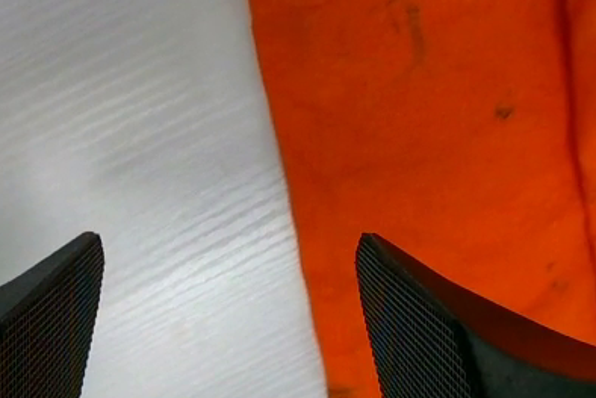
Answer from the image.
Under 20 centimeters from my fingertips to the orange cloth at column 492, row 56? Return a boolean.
true
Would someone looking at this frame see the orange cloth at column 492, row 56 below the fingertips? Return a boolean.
false
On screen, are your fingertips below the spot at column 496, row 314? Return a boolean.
false
